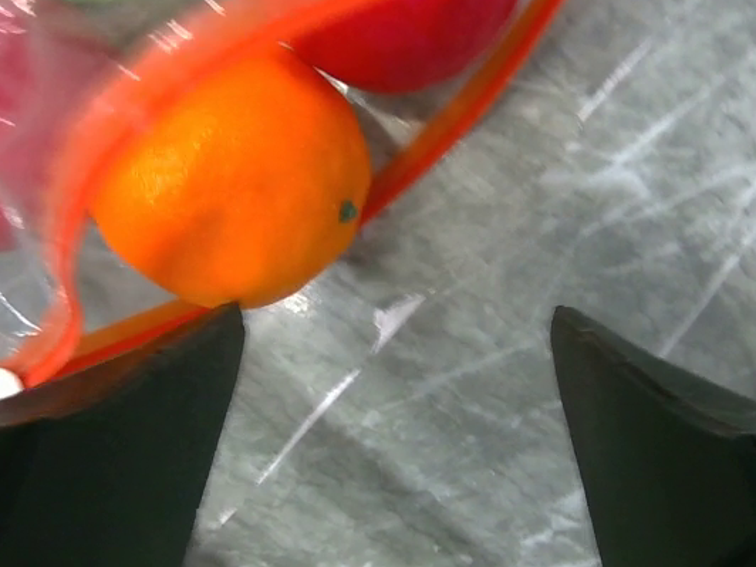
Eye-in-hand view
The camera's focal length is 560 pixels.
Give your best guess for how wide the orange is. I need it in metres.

roughly 0.070 m

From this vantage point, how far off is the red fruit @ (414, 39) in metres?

roughly 0.142 m

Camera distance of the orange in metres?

roughly 0.139 m

